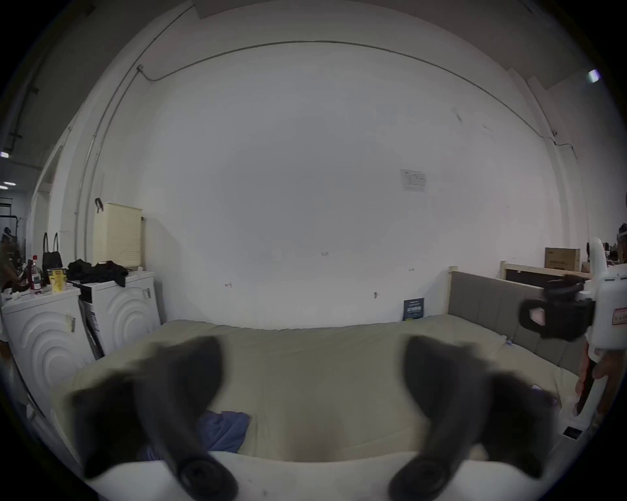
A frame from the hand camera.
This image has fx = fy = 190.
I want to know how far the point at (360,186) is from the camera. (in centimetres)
115.4 centimeters.
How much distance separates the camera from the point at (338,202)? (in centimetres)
115.4 centimeters.
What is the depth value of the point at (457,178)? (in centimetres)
116.3 centimeters.
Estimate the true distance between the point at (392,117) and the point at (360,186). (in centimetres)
70.8 centimeters.
